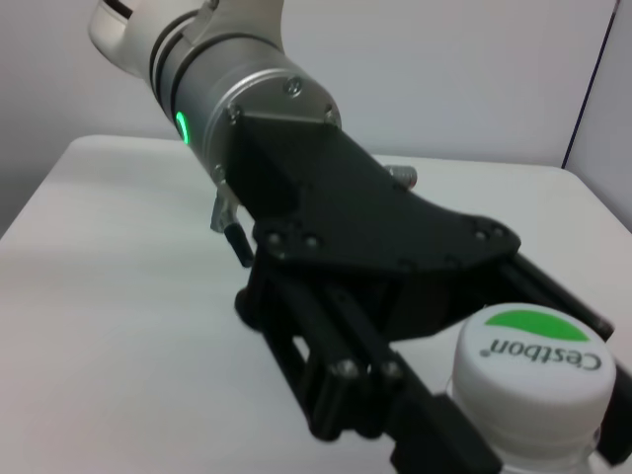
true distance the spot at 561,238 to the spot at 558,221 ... 3.5 cm.
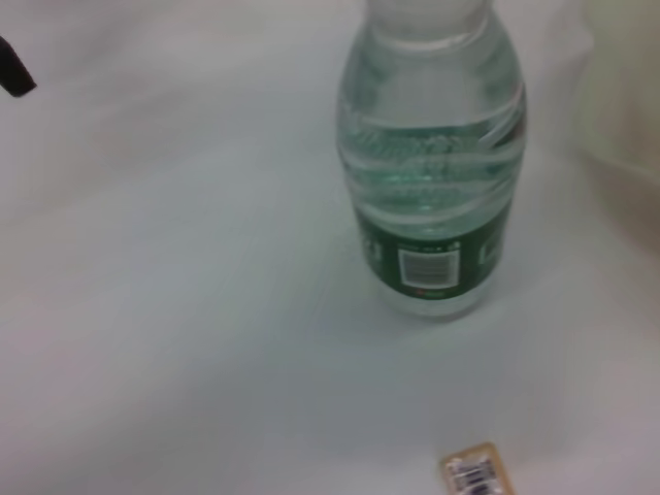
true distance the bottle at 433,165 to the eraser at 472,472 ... 12.1 cm.
